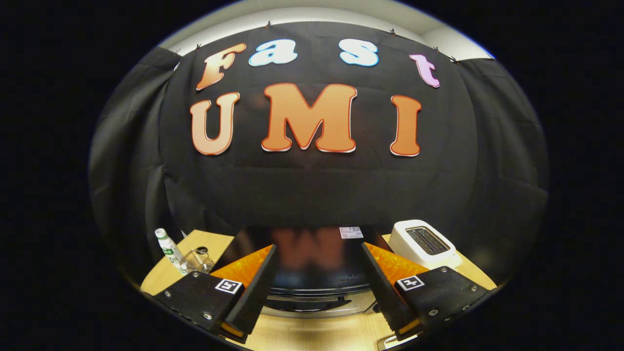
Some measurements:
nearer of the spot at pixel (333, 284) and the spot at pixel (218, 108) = spot at pixel (333, 284)
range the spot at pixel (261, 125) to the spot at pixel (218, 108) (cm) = 24.1
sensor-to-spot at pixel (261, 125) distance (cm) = 52.6
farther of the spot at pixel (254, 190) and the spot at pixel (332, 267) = spot at pixel (254, 190)
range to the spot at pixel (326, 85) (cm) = 49.3
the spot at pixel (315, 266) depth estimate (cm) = 20.4
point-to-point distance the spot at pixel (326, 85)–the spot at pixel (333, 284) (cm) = 65.3
